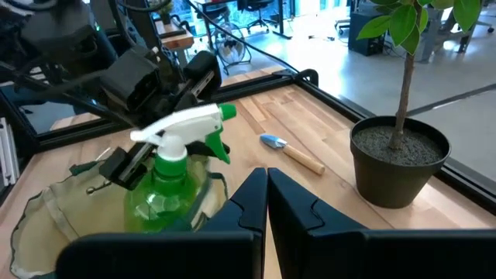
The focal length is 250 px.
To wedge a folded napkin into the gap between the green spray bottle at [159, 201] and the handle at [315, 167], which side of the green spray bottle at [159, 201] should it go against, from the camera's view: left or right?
Right
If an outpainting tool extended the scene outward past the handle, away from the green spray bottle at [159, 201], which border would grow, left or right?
Right
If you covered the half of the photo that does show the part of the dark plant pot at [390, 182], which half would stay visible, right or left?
Left
